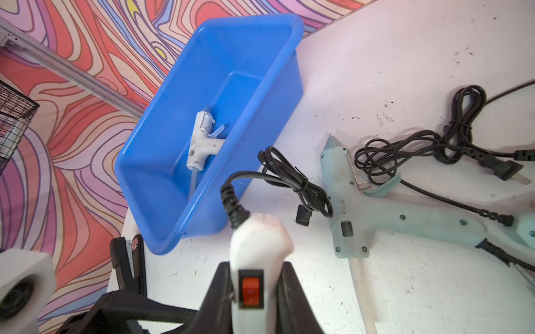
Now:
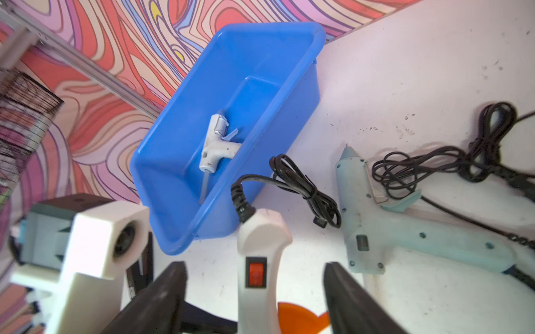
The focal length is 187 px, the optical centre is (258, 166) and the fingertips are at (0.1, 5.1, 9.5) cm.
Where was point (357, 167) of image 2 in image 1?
[339, 155]
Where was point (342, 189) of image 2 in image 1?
[327, 178]
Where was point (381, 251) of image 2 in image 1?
[365, 236]
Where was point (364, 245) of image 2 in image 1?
[349, 231]
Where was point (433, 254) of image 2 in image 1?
[413, 235]
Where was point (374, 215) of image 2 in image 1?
[357, 201]
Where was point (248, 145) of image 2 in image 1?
[232, 140]
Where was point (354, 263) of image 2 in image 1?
[339, 249]
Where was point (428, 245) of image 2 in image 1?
[408, 227]
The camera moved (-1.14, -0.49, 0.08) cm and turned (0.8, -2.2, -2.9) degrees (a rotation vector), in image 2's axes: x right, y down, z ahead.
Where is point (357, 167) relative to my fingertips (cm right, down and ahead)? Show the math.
In image 1: (339, 155)
Lens distortion: small
Without the rotation = (339, 155) rotated by (-0.8, 2.2, 2.9) degrees = (348, 162)
Shift in x = 348 - 357 = -9 px, too small to triangulate
Depth by eye ≈ 26.5 cm
Right of the camera = (x - centre x) · depth / focal length = (357 - 258) · 26.5 / 187 = 14.0 cm
Down from the camera = (y - centre y) · depth / focal length = (167 - 166) · 26.5 / 187 = 0.1 cm
Offset = (right, down, depth) - fingertips = (14.0, 0.1, 26.5) - (0.1, 5.1, 9.5) = (13.9, -5.0, 17.0) cm
Would the fingertips close on that exact spot? no
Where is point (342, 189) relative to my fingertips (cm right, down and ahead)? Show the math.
In image 1: (327, 178)
Lens distortion: small
Without the rotation = (327, 178) rotated by (-0.8, 2.2, 2.9) degrees = (335, 185)
Shift in x = 335 - 342 = -7 px, too small to triangulate
Depth by eye ≈ 26.7 cm
Right of the camera ≈ 12.1 cm
Down from the camera ≈ 3.1 cm
Offset = (right, down, depth) - fingertips = (12.1, 3.1, 26.7) - (0.1, 5.1, 9.5) = (12.0, -2.0, 17.2) cm
Would the fingertips close on that exact spot? no
